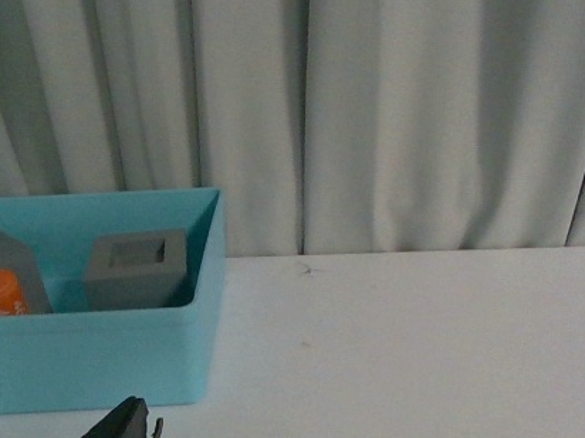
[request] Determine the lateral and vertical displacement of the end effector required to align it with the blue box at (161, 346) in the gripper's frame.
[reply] Go 11.9 centimetres left and 19.3 centimetres down.
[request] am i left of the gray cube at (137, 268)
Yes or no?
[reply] No.
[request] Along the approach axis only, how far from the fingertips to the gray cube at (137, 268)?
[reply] 36.1 centimetres from the fingertips.
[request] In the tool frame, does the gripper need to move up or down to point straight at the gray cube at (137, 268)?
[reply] It's down.
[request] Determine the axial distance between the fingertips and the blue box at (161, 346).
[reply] Approx. 26.9 centimetres.
